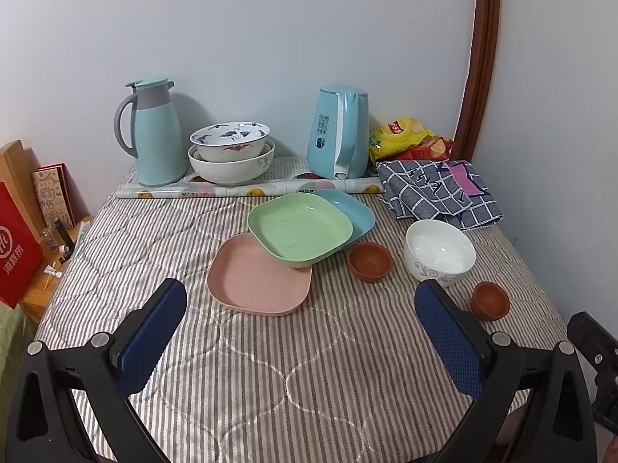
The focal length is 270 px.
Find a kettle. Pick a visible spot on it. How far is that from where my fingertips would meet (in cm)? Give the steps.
Where the fingertips would meet: pixel (300, 274), depth ~ 13.1 cm
Kettle: pixel (338, 132), depth ~ 54.5 cm
Forward = object depth - fingertip depth = 54.5 - 13.1 = 41.4 cm
Right of the fingertips ~ 7.6 cm
Down from the fingertips ~ -17.9 cm
Straight-line distance = sqrt(forward**2 + right**2 + down**2) = sqrt(41.4**2 + 7.6**2 + (-17.9)**2) = 45.7 cm
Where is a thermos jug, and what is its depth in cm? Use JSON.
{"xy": [153, 132], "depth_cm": 50.6}
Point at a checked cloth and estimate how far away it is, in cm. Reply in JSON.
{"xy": [439, 188], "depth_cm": 53.9}
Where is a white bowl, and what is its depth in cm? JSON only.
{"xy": [439, 252], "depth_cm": 40.8}
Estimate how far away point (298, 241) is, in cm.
40.8
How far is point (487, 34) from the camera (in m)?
0.527
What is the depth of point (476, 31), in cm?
54.7
